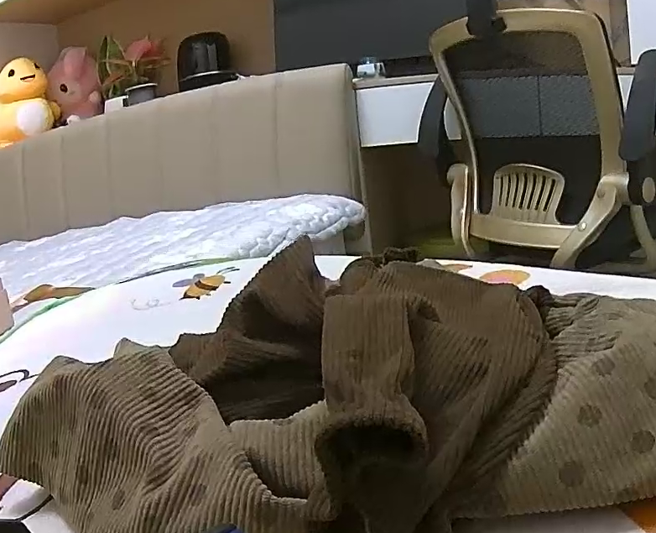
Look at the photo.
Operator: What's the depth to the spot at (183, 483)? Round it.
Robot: 22 cm.
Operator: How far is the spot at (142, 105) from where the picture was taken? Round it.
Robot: 164 cm.
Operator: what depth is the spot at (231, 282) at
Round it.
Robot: 64 cm.
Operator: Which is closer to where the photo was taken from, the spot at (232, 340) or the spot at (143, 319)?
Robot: The spot at (232, 340).
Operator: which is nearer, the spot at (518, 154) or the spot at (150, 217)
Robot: The spot at (518, 154).
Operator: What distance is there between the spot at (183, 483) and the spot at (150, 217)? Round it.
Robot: 142 cm.
